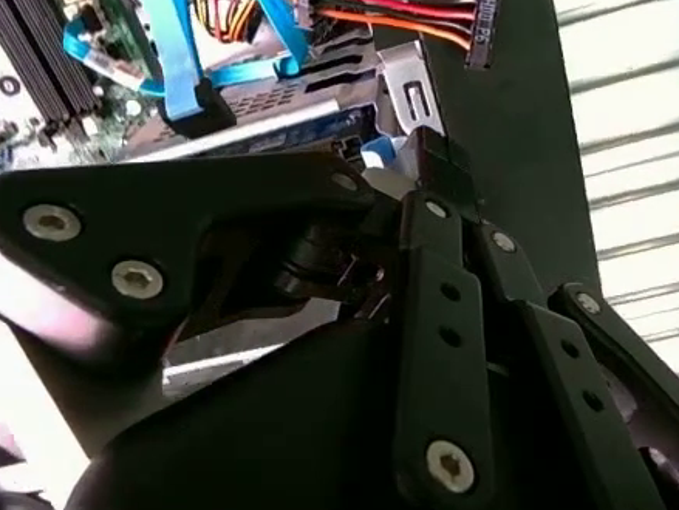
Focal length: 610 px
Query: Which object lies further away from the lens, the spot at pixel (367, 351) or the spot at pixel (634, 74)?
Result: The spot at pixel (634, 74)
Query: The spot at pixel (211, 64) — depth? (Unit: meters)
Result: 0.335 m
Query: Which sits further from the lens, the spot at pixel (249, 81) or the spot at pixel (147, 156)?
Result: The spot at pixel (249, 81)
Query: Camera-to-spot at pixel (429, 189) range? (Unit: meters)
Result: 0.133 m
